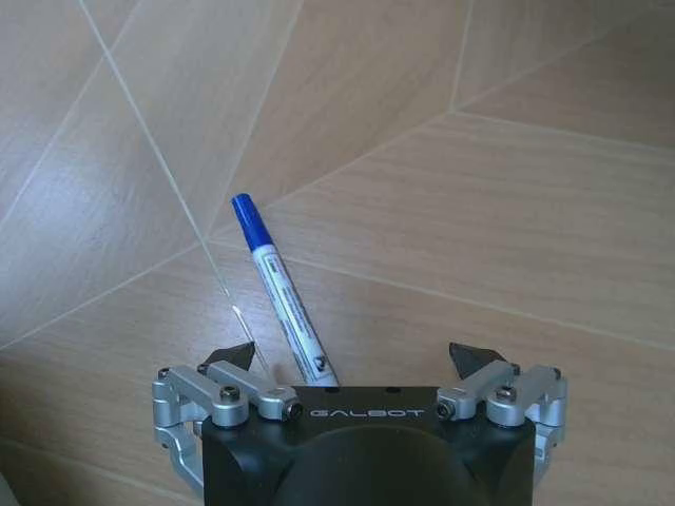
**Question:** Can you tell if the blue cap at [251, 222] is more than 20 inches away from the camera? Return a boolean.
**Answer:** false

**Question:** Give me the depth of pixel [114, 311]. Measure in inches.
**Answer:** Estimated at 11.8 inches.

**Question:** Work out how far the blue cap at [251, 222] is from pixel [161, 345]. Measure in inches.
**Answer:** 4.2 inches

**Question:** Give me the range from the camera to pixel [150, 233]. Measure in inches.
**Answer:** Looks like 12.5 inches.

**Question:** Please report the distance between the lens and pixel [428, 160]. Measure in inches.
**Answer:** 12.6 inches from the camera.

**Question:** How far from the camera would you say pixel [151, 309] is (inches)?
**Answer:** I'd estimate 11.7 inches.

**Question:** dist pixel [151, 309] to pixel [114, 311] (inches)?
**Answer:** Best guess: 1.1 inches.

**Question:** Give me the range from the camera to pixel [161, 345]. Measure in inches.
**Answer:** About 11.3 inches.

